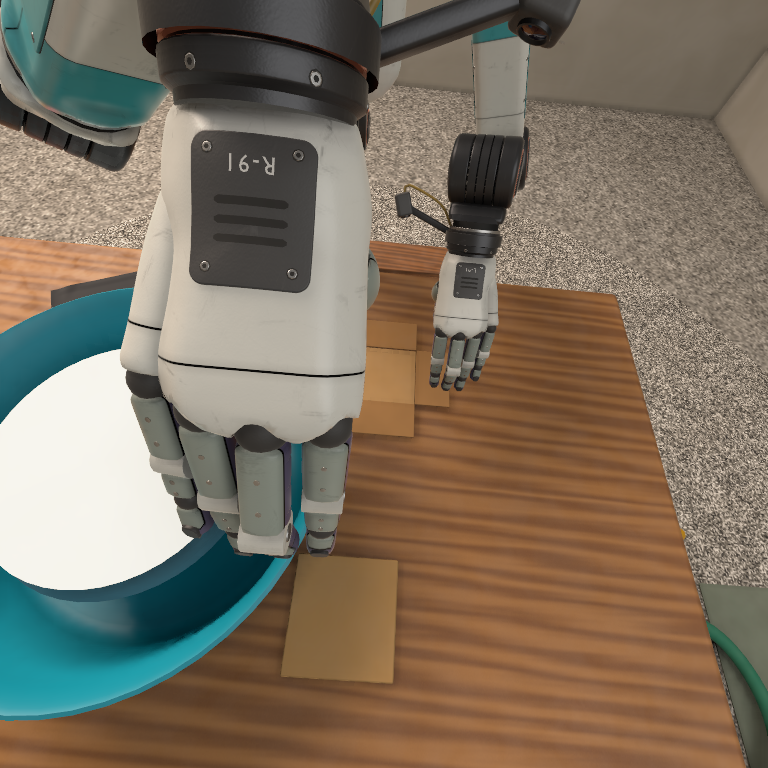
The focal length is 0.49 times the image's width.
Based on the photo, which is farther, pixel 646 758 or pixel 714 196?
pixel 714 196

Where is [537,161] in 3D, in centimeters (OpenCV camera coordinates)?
(88.0, -127.5, 226.0)

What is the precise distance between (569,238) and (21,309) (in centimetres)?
211.0

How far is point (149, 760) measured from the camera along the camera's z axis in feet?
1.348

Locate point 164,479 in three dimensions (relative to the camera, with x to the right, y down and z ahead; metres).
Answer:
(-0.082, 0.035, 0.146)

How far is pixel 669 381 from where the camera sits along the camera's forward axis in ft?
5.289

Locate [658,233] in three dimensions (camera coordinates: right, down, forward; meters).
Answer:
(1.418, -0.777, 2.036)

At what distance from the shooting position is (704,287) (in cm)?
187.6

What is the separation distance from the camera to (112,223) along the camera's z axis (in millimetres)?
1819

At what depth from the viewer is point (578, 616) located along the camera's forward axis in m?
0.499

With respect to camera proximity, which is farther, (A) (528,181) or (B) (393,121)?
(B) (393,121)

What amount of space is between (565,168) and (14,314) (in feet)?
8.354

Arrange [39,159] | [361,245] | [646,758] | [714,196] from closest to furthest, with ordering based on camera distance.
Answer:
[361,245] < [646,758] < [39,159] < [714,196]

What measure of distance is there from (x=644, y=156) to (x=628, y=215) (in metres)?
0.596

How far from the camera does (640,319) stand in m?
1.757

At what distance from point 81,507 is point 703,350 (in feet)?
7.029

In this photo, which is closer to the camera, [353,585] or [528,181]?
[353,585]

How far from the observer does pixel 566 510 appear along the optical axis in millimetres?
560

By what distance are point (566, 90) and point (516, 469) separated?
9.624 feet

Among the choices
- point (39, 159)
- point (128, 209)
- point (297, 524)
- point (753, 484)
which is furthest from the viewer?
point (39, 159)

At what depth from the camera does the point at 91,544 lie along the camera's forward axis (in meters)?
0.372

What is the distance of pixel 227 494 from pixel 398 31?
161mm

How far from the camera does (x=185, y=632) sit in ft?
1.440
